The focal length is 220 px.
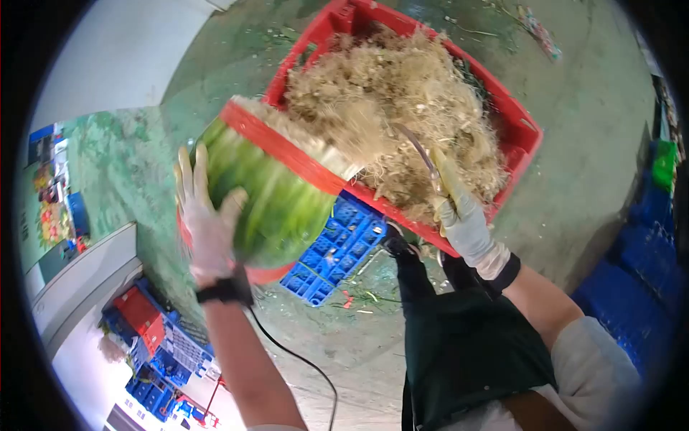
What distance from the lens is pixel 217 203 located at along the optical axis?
0.251 meters

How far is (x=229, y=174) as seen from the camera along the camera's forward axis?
0.823ft

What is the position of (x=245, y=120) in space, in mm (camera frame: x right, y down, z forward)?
(-153, -132, 253)

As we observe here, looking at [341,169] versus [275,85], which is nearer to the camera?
[341,169]

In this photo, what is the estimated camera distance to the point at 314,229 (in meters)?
0.365

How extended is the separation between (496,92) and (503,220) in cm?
58.2

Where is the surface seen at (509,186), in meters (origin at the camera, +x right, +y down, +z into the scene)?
(0.380, -0.075, 0.449)

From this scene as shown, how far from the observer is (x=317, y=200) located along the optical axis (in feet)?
1.029

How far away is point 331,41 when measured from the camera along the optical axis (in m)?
0.455

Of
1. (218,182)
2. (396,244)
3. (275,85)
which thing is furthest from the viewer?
(396,244)

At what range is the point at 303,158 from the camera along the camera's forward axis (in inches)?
10.68

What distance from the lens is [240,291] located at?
0.875 ft

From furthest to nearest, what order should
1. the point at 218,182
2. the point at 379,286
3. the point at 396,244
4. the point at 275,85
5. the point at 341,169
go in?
the point at 379,286 > the point at 396,244 > the point at 275,85 > the point at 341,169 > the point at 218,182

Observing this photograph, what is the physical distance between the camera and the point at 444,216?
291 mm

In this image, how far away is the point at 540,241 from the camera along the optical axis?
0.788m

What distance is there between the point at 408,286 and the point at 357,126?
0.518m

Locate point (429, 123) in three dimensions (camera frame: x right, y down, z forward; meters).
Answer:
(0.142, -0.183, 0.390)

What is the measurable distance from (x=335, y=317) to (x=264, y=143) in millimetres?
1015

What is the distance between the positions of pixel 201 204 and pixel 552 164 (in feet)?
4.079

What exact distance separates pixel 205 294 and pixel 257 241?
0.105 meters

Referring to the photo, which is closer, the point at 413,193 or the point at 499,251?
the point at 499,251

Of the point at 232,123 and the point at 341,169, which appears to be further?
the point at 341,169

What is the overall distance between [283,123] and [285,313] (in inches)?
42.31
